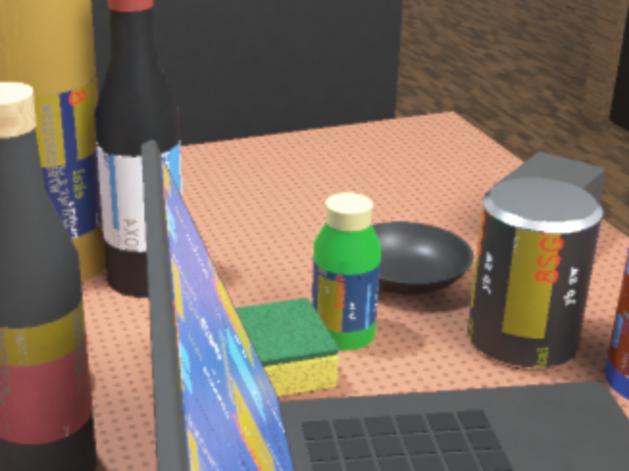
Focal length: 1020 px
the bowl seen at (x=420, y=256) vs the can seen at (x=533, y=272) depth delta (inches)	6.3
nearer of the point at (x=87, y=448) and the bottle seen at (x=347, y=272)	point at (x=87, y=448)
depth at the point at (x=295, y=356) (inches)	25.4
